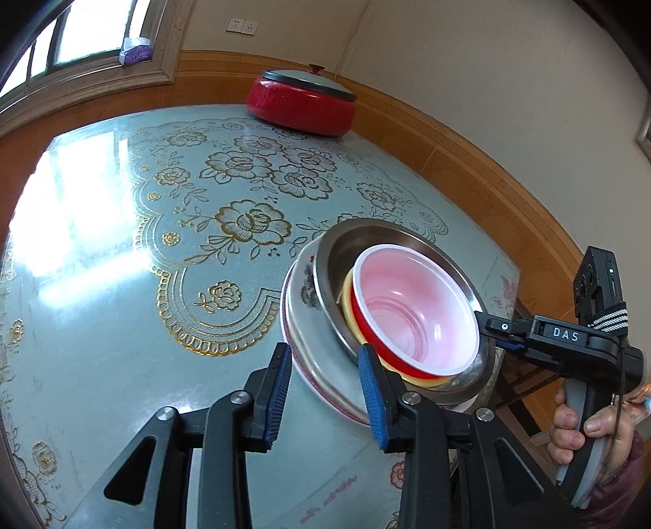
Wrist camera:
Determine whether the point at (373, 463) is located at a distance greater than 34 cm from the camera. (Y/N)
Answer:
N
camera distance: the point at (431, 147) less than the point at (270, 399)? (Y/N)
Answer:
N
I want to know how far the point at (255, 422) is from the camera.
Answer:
6.6 cm
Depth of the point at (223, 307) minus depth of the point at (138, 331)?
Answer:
4.6 cm
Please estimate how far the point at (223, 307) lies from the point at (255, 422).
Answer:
15.7 cm
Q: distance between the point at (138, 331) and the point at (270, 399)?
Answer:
15.8 cm
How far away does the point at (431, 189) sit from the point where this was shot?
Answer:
65.2 cm
